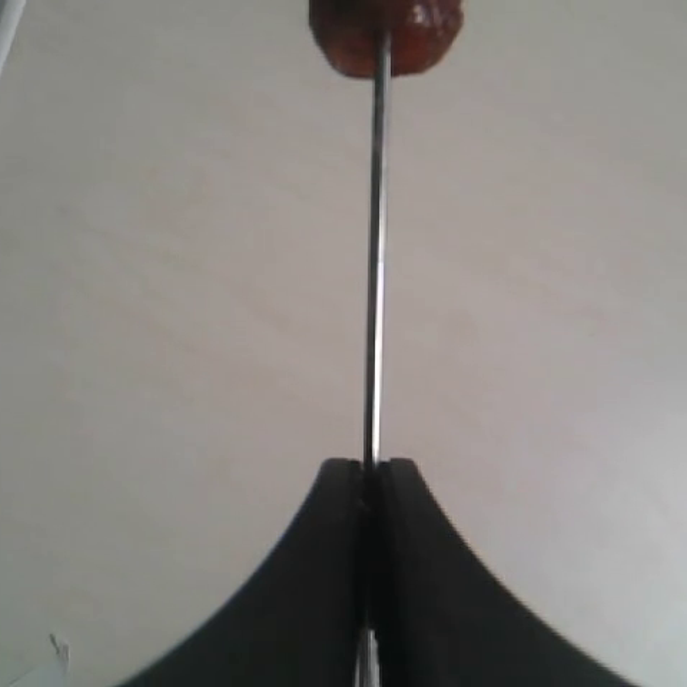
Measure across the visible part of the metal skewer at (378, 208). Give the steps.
True span ~ 6.7 cm
Edges: (370, 476), (384, 33)
Span in pixels = sqrt((384 - 370)**2 + (476 - 33)**2) = 443 px
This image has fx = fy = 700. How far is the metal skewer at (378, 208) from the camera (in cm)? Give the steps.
Distance = focal length * true span / span in pixels = 700 * 6.7 / 443 = 10.6 cm
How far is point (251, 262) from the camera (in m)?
0.322
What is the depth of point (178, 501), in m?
0.308
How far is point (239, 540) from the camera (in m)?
0.314
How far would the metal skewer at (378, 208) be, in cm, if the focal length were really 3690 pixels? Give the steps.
Distance = focal length * true span / span in pixels = 3690 * 6.7 / 443 = 55.8 cm
